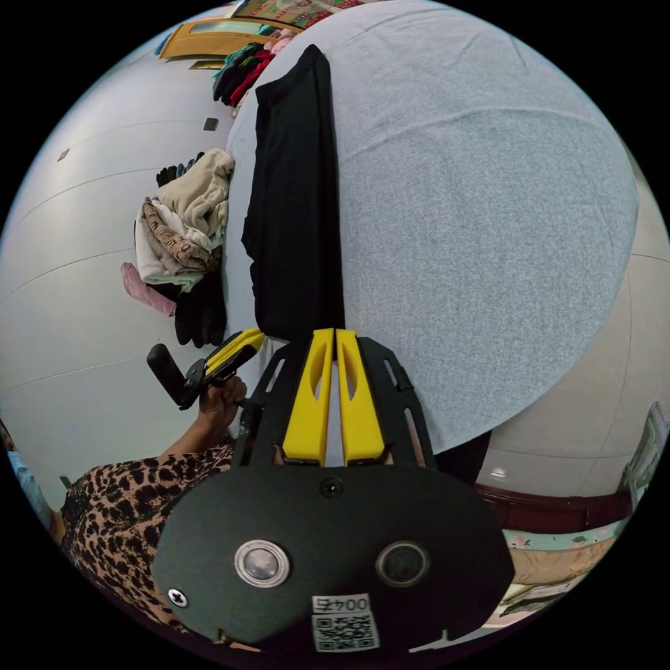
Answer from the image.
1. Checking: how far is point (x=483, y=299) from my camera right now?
102 mm
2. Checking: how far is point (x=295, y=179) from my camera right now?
202 mm
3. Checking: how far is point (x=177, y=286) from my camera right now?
568 mm
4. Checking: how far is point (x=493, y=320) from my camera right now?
99 mm
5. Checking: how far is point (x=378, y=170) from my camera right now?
132 mm
